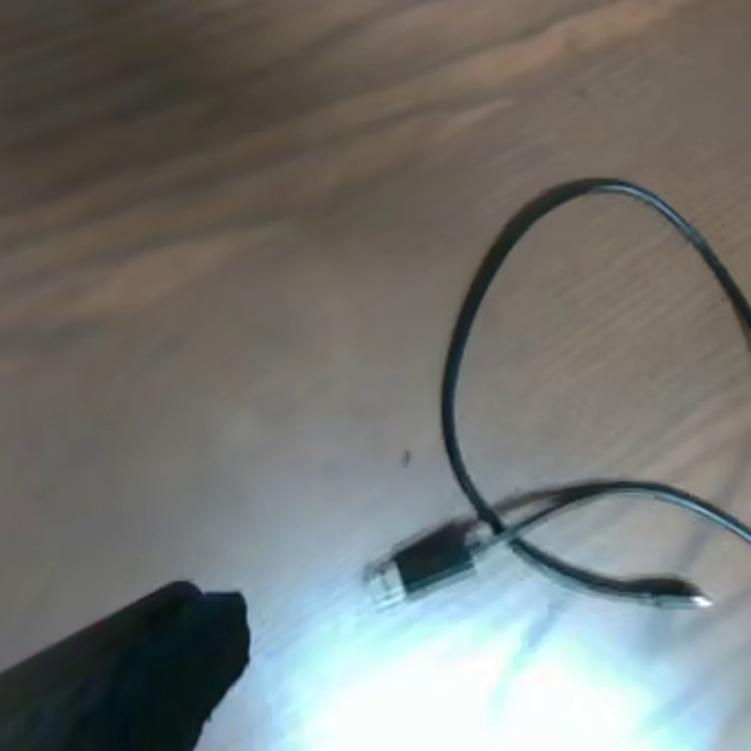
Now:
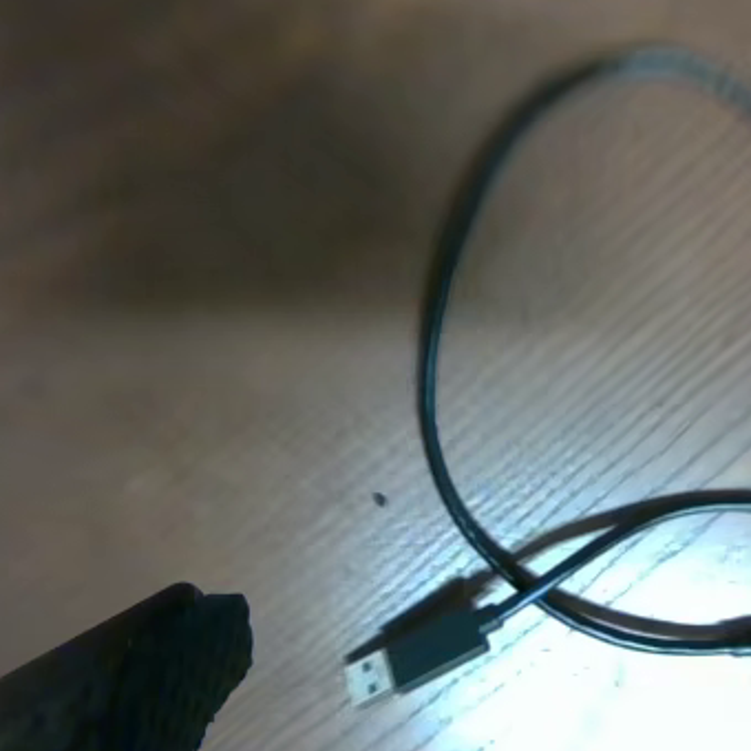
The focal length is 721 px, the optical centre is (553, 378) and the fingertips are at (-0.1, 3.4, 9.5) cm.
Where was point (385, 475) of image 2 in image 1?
[413, 440]
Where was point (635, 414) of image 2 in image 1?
[587, 419]
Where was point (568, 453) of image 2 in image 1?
[539, 442]
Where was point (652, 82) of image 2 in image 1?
[620, 201]
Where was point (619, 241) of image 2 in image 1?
[588, 302]
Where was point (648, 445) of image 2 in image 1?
[594, 442]
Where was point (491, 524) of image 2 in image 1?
[482, 486]
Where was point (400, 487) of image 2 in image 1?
[423, 448]
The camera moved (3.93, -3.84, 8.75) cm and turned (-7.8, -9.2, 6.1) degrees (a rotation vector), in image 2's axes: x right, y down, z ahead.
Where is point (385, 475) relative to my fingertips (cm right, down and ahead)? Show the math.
Same point in image 1: (413, 440)
Lens distortion: small
Without the rotation = (413, 440) rotated by (7.8, 9.2, -6.1) degrees = (533, 350)
Parallax in x = 533 - 385 = 148 px
Pixels from centre = 533 - 553 = -20 px
Depth = (focal length * move right - pixels from centre * move ahead) / parallax = (721 * 3.93 - (-20) * 8.75) / 148 = (2833.53 - (-175)) / 148 = 3008.53 / 148 = 20.3 cm
Right of the camera = (x - centre x) * depth / focal length = (385 - 553) * 20.3 / 721 = -4.7 cm
Down from the camera = (y - centre y) * depth / focal length = (475 - 378) * 20.3 / 721 = 2.7 cm
From the fingertips = (right, down, depth) - fingertips = (-4.7, 2.7, 20.3) - (-0.1, 3.4, 9.5) = (-4.6, -0.7, 10.8) cm
If I closed now, would that point be between the fingertips? no
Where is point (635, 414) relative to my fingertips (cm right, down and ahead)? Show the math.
Same point in image 1: (587, 419)
Lens distortion: small
Without the rotation = (587, 419) rotated by (7.8, 9.2, -6.1) degrees = (704, 310)
Parallax in y = 310 - 414 = -104 px
Pixels from centre = 310 - 378 = -68 px
Depth = (focal length * move down - pixels from centre * move ahead) / parallax = (721 * (-3.84) - (-68) * 8.75) / (-104) = (-2768.64 - (-595)) / (-104) = -2173.64 / (-104) = 20.9 cm
Right of the camera = (x - centre x) * depth / focal length = (635 - 553) * 20.9 / 721 = 2.4 cm
Down from the camera = (y - centre y) * depth / focal length = (414 - 378) * 20.9 / 721 = 1.0 cm
From the fingertips = (right, down, depth) - fingertips = (2.4, 1.0, 20.9) - (-0.1, 3.4, 9.5) = (2.5, -2.4, 11.4) cm
If I closed now, would that point be between the fingertips? no
